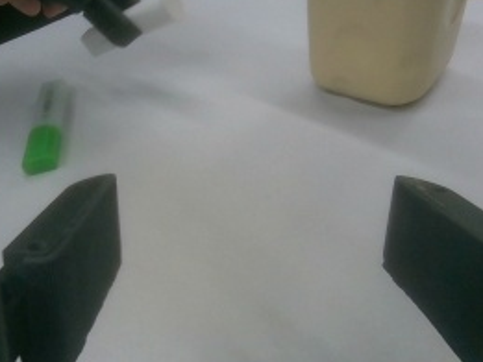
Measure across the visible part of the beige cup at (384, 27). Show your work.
True size ≈ 9.5 cm
Endpoints: (309, 27), (458, 27)
Size in the image = 458 − 309 = 149 px
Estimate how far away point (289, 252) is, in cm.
20.4
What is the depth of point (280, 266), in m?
0.199
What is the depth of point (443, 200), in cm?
8.6
